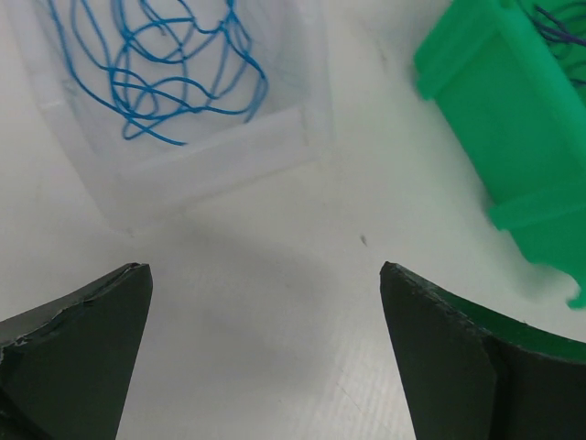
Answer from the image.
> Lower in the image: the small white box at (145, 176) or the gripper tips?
the gripper tips
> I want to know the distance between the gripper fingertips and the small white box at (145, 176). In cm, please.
approx 7.8 centimeters
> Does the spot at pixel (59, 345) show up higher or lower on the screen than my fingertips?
lower
